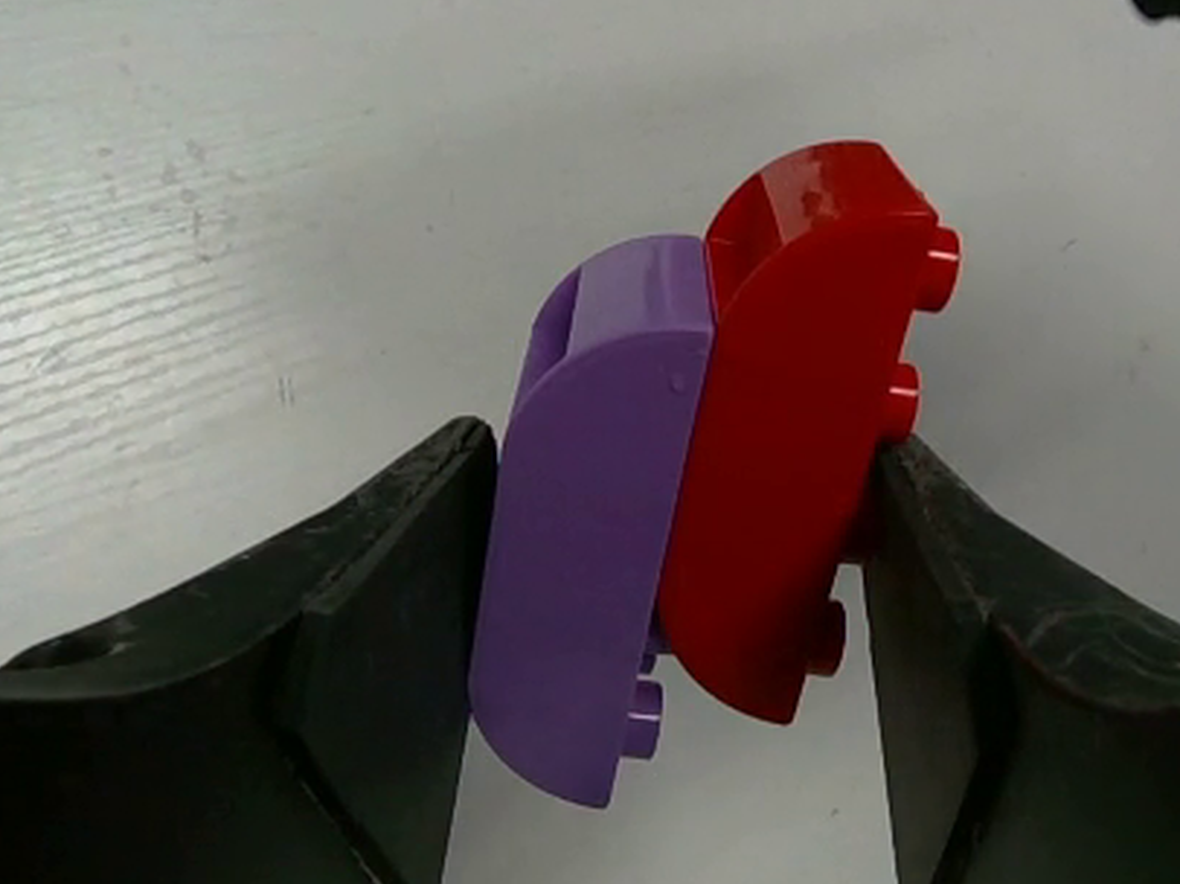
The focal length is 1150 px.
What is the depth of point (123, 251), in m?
0.260
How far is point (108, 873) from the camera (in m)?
0.060
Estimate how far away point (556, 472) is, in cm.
11.9
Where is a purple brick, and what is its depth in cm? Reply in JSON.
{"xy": [597, 440], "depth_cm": 11.8}
